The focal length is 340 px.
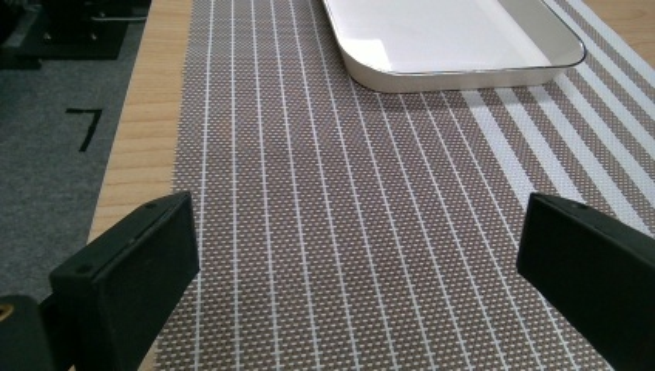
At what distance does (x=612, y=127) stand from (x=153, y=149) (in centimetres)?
24.3

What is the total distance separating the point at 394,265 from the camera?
13.0cm

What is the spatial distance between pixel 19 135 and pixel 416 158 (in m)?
1.159

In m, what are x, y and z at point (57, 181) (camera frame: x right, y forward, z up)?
(-0.681, 0.839, 0.011)

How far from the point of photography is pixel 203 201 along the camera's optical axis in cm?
13.6

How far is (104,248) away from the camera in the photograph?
0.062 meters

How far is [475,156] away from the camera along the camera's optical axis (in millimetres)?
165

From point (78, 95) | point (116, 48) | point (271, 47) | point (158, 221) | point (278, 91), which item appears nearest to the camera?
point (158, 221)

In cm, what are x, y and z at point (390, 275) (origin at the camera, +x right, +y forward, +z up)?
(2.4, 12.8, -3.4)

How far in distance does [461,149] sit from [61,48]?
135.9 centimetres

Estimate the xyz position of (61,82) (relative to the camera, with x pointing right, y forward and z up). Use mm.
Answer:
(-818, 1019, 316)

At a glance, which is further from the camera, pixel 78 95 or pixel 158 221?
pixel 78 95

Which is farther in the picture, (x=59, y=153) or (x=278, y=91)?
(x=59, y=153)

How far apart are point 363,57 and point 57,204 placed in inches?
36.06

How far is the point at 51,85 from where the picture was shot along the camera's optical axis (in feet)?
3.310

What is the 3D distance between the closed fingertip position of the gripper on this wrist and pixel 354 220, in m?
0.026

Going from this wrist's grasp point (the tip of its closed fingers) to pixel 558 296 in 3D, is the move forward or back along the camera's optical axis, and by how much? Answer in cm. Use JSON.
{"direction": "back", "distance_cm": 3.4}

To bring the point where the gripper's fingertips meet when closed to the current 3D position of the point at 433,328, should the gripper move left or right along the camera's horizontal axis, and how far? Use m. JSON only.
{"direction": "right", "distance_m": 0.028}

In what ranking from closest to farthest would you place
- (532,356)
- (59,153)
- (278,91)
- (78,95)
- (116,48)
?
1. (532,356)
2. (278,91)
3. (59,153)
4. (78,95)
5. (116,48)

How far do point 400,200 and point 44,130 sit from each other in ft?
3.726

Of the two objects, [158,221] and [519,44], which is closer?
[158,221]

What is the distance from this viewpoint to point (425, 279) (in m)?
0.128

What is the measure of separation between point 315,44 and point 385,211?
0.116 meters

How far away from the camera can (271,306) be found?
0.117 meters

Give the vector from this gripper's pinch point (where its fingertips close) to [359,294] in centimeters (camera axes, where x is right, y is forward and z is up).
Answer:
(0.2, 0.9, -3.2)

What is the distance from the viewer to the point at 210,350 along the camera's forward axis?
108 millimetres

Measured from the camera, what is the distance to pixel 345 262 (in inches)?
5.07
